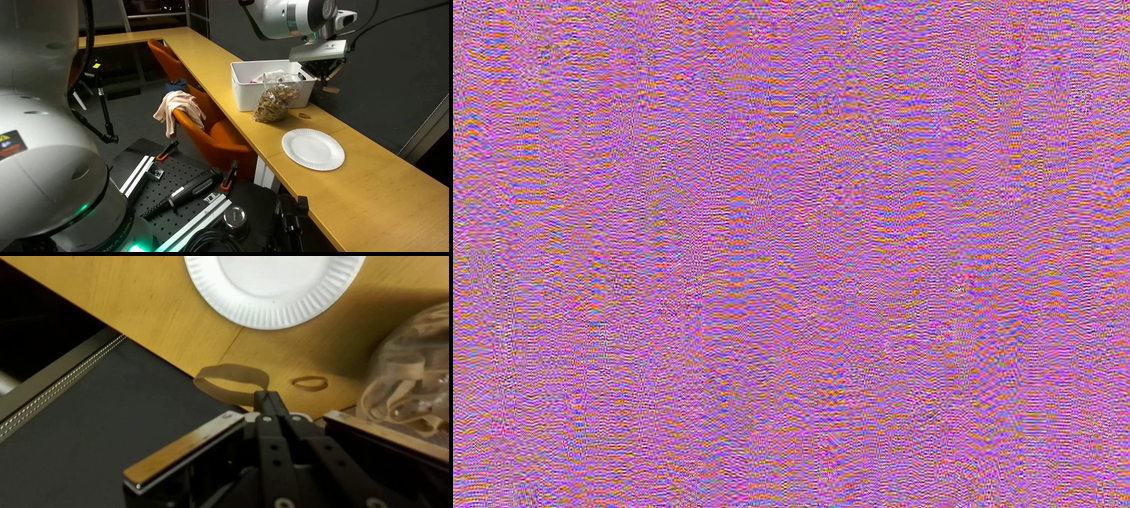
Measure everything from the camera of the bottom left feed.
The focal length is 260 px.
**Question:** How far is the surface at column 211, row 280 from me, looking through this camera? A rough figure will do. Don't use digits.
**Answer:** thirty-seven centimetres

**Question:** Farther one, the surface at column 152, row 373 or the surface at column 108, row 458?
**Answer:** the surface at column 152, row 373

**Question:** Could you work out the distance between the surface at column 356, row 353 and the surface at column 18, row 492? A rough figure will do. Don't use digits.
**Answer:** forty-nine centimetres

